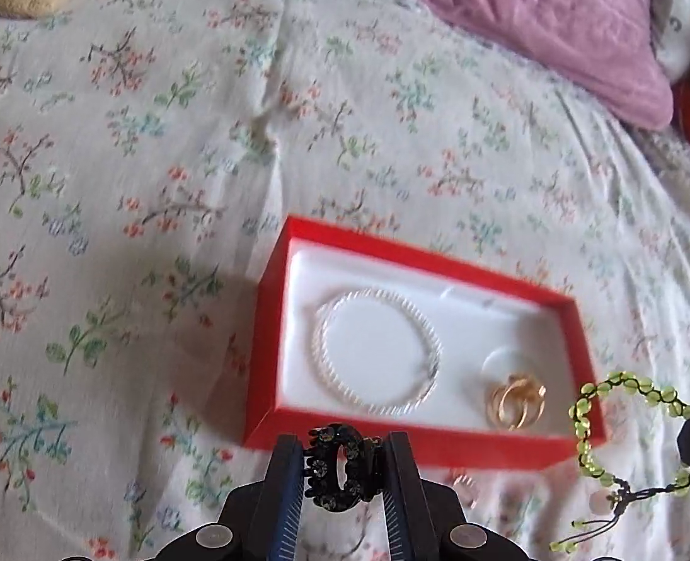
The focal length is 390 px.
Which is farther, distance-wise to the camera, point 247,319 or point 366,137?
point 366,137

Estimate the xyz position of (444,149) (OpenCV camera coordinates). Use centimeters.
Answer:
(8.1, -10.8, 36.3)

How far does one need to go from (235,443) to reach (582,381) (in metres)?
0.192

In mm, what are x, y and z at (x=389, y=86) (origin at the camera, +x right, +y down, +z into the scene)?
(36, -159, 353)

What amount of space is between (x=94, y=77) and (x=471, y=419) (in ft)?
1.120

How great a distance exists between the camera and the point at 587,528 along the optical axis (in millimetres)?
226

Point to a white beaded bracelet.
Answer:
(379, 351)

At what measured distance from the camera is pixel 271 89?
0.318m

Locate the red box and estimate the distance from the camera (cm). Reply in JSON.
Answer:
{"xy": [271, 331], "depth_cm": 18.8}

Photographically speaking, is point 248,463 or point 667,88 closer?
point 248,463

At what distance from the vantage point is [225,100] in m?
0.311

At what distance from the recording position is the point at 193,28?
0.311m

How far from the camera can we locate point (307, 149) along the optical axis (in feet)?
1.032

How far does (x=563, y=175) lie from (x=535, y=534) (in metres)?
0.327

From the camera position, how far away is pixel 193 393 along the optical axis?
19.9cm

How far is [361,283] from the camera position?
0.227m

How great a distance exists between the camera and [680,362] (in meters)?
0.356

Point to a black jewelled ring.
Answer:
(340, 471)

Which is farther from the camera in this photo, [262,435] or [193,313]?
[193,313]

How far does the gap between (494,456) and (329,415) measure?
0.101 metres
